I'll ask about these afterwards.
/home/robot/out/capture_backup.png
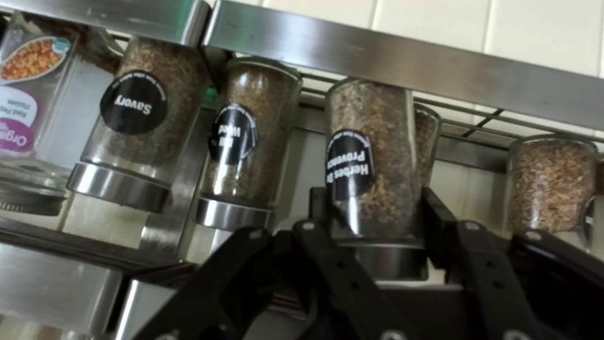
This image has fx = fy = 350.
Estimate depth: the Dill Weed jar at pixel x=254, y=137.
0.176 metres
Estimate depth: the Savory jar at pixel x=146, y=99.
0.161 metres
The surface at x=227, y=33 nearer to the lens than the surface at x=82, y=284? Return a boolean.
false
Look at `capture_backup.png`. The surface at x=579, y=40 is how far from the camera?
0.251 metres
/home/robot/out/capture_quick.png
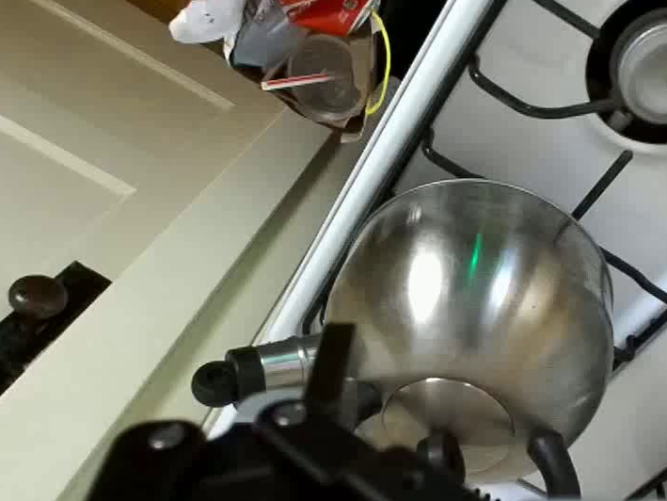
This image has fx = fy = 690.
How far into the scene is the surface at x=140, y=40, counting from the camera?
1.541 metres
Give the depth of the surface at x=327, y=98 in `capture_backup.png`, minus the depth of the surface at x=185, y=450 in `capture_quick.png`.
0.062 metres
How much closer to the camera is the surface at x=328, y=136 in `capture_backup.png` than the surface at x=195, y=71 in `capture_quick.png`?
1.375 metres
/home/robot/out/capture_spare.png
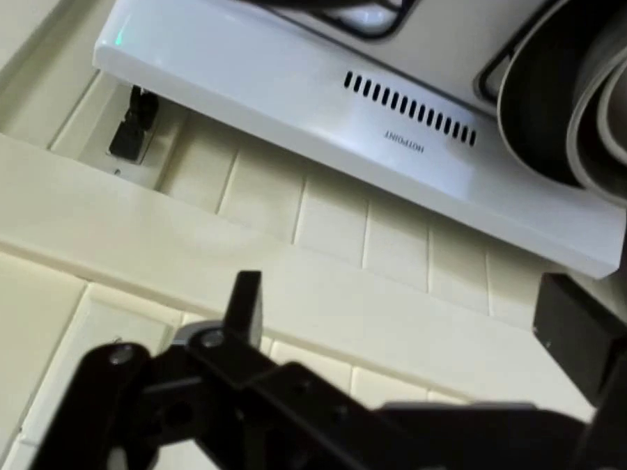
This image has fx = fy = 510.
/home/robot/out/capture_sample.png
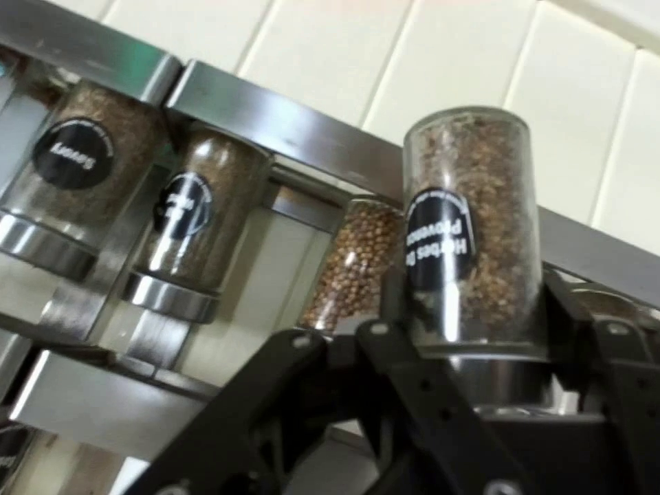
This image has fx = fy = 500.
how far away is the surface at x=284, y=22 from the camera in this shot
0.325 metres
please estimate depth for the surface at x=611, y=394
0.090 metres
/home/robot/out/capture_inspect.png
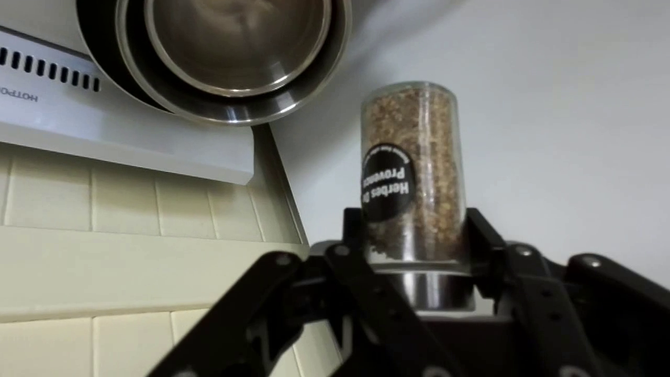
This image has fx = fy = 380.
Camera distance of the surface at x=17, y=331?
0.374 metres
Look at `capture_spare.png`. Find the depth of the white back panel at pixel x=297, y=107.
0.503 metres
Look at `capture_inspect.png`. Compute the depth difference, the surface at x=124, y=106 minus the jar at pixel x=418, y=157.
0.348 metres
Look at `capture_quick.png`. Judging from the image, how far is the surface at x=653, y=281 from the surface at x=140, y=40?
1.316 metres
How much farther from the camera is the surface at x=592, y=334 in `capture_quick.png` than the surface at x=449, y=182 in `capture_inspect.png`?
0.269 metres
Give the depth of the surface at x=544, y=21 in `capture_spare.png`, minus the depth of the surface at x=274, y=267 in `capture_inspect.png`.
0.303 metres
